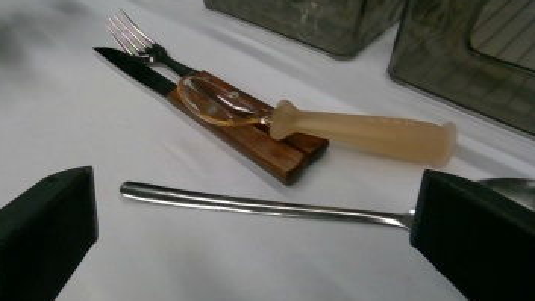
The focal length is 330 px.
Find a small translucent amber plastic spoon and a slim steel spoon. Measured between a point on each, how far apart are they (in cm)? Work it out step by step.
Small translucent amber plastic spoon: at (323, 126), depth ≈ 15.3 cm
Slim steel spoon: at (255, 203), depth ≈ 15.3 cm
Difference across the image ≈ 4.8 cm
Depth difference = 15.3 - 15.3 = 0.0 cm
Straight-line distance = √(difference across the image² + depth difference²) = √(4.8² + 0.0²) = 4.8 cm
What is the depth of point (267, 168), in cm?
16.0
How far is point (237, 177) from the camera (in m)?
0.164
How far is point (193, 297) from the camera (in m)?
0.130
